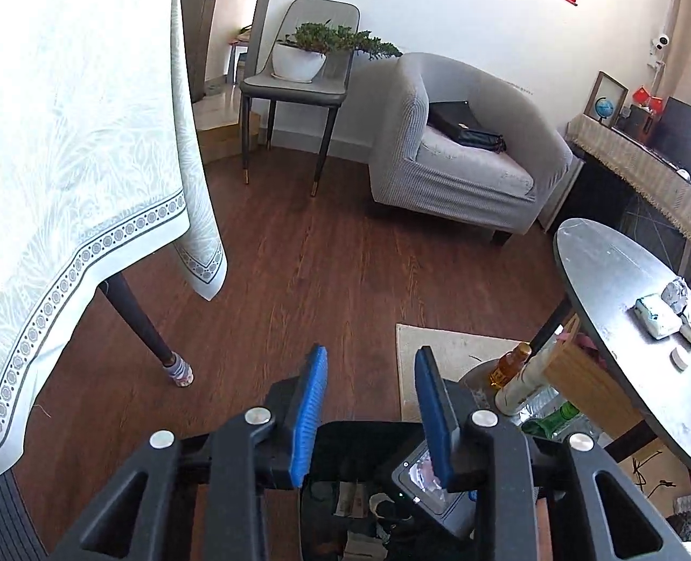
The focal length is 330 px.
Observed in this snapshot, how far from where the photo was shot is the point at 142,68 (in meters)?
0.208

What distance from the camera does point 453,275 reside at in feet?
3.651

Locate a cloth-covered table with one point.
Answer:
(50, 183)

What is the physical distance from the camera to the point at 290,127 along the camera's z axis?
62.43 inches

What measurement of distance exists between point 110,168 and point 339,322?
2.306 feet

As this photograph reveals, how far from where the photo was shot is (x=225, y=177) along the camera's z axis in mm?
1331

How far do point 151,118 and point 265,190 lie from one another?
108.8 centimetres

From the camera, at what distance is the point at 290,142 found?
163.5 centimetres

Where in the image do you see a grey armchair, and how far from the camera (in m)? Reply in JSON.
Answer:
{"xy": [460, 151], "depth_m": 1.055}

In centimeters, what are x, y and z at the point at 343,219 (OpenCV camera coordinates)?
(-0.7, -23.1, 123.9)

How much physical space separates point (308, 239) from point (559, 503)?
108.7 centimetres

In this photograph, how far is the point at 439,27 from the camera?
1.170 metres

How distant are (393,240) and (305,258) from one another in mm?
355

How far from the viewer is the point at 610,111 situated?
1170mm

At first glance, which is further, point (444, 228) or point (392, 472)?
point (444, 228)

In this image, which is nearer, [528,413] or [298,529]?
[298,529]

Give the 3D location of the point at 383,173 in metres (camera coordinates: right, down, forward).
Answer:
(0.129, -0.375, 1.108)

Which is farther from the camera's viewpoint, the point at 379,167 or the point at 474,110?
the point at 474,110

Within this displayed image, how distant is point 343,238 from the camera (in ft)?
3.783
